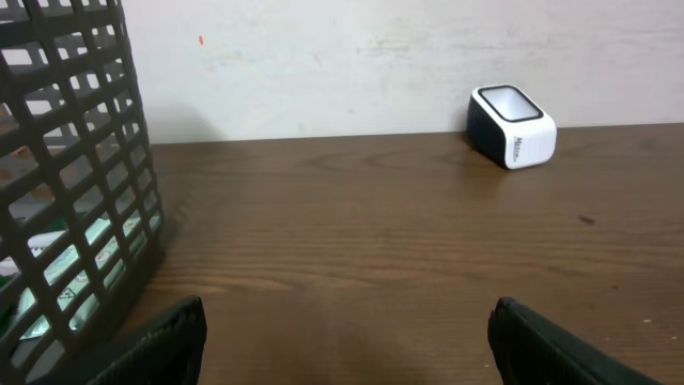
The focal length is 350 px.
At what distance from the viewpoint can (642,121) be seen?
2.031 ft

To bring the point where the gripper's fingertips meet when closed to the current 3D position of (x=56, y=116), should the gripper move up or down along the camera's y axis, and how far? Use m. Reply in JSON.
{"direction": "up", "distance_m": 0.080}

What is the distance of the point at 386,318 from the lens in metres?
0.29

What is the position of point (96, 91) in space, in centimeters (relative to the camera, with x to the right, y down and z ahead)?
(-17.5, -7.2, 24.3)

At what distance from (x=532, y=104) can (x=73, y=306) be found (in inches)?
22.64

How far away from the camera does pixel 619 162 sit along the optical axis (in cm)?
50.5

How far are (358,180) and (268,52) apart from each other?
25.0 cm

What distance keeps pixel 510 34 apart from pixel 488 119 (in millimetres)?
159

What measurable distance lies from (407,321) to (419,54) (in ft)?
1.39

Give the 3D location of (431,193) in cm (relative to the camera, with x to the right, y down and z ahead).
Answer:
(11.1, 0.0, 44.8)

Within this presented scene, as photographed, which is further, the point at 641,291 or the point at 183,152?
the point at 183,152

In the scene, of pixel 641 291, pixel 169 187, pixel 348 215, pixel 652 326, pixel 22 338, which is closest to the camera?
pixel 22 338

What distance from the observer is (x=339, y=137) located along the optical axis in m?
0.61

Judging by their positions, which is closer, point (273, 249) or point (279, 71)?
point (273, 249)

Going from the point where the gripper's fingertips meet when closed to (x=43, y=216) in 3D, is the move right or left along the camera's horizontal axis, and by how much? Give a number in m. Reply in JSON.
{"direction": "left", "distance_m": 0.172}

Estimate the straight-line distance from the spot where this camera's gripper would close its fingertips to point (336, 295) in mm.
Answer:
224

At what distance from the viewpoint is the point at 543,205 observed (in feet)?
1.37

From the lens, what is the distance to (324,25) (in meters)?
0.52

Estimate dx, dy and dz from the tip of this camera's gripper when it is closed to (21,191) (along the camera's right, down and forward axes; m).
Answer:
(-0.167, -0.034, 0.083)

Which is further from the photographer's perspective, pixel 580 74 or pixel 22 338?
pixel 580 74

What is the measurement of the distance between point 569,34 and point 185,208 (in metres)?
0.62

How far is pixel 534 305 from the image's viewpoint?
294 millimetres

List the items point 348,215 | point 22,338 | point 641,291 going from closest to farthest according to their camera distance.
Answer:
point 22,338
point 641,291
point 348,215

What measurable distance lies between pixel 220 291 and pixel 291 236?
94 millimetres

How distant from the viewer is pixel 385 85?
573 millimetres

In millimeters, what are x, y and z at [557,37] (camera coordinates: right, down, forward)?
(336, -244, 543)

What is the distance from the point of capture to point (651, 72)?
57.5 centimetres
